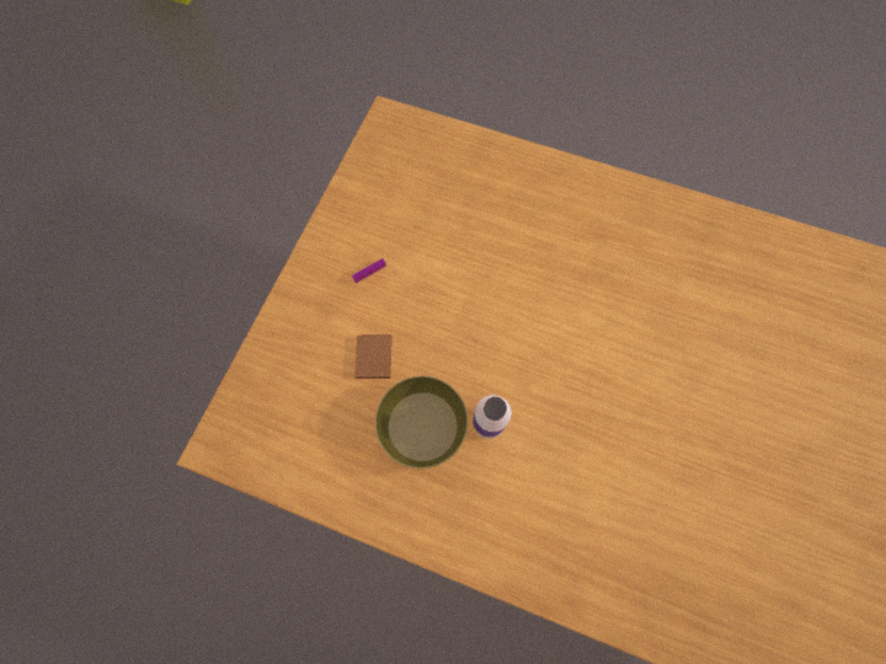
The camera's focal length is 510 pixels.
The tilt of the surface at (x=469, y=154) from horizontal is 0 deg.
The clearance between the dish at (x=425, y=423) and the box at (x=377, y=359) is 3 cm.
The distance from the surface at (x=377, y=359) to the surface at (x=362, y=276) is 15 cm.
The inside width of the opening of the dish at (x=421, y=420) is 13 cm.
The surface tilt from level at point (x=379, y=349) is 0 deg.
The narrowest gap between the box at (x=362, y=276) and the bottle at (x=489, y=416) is 29 cm.
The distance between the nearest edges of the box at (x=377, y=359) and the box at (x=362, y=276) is 10 cm.
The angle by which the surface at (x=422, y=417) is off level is 0 deg.
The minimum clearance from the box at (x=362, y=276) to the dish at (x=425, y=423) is 20 cm.
